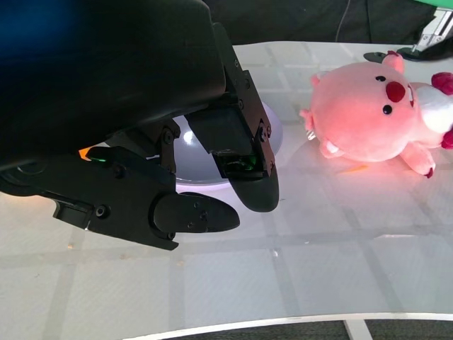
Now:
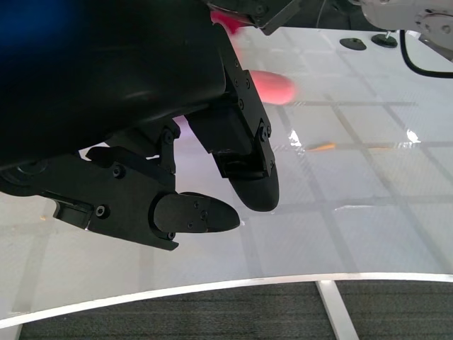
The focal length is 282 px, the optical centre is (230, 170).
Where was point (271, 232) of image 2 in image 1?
[306, 265]
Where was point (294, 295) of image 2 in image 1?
hidden
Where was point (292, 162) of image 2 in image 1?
[324, 186]
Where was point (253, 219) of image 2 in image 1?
[286, 249]
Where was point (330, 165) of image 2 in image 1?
[364, 189]
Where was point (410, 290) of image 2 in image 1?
hidden
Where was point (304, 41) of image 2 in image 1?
[327, 56]
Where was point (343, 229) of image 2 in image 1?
[383, 262]
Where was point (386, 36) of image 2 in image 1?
[411, 49]
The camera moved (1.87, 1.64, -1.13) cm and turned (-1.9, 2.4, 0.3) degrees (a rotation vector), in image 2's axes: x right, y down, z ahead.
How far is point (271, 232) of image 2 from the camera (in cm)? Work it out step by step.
In image 1: (306, 265)
Lens distortion: small
With the camera's turn undone = (306, 265) rotated by (1.9, -2.4, -0.3) degrees = (293, 253)
Disparity in x = 293 − 271 = 22 px
Pixels from centre = 293 − 230 = 63 px
Depth = (focal length × move right − pixels from centre × move ahead) ÷ disparity = (282 × 1.87 − 63 × (-1.13)) ÷ 22 = (527.34 − (-71.19)) ÷ 22 = 598.53 ÷ 22 = 27.2 cm
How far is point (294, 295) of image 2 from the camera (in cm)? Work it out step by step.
In image 1: hidden, so can't triangulate
Depth by eye ≈ 97.1 cm
